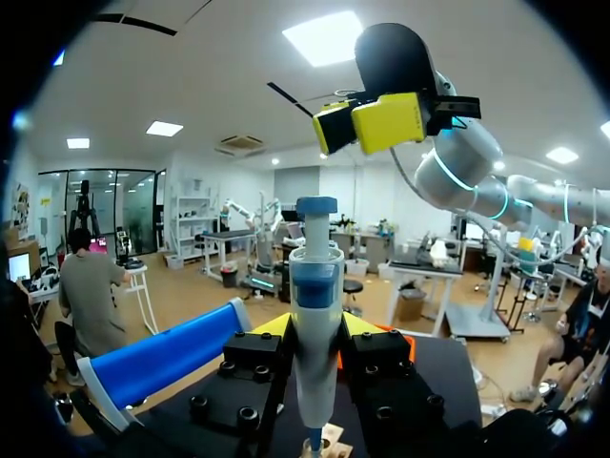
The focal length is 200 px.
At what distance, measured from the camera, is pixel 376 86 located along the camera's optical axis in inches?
5.54

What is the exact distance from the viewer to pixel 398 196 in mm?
4766

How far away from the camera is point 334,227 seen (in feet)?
15.002

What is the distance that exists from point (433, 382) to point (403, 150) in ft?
13.502

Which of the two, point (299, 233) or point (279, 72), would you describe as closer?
point (279, 72)

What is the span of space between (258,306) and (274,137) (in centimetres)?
307.8

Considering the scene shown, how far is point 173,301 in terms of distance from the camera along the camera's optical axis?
2127mm

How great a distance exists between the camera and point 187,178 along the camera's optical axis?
3.826m

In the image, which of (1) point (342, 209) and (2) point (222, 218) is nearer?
(2) point (222, 218)

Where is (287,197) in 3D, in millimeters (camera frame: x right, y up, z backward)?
(-874, 1317, -6266)

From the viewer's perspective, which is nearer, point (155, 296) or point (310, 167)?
point (155, 296)

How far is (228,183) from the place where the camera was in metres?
4.950

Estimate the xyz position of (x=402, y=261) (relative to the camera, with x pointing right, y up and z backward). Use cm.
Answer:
(79.2, -20.9, -170.8)

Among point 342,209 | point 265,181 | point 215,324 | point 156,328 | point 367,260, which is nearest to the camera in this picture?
point 215,324

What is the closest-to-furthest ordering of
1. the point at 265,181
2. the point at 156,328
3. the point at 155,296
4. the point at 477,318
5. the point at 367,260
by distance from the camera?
the point at 156,328, the point at 477,318, the point at 155,296, the point at 367,260, the point at 265,181

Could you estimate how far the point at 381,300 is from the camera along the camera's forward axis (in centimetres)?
264.0

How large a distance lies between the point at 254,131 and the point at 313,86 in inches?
68.13

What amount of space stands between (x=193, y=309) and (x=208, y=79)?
2.665 meters

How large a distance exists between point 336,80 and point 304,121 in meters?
1.236

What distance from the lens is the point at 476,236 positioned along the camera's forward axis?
3.837 meters

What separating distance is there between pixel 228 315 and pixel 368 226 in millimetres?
4582

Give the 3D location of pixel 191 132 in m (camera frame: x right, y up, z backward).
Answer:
(-2.255, 1.940, -2.799)

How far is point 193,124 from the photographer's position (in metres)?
2.501
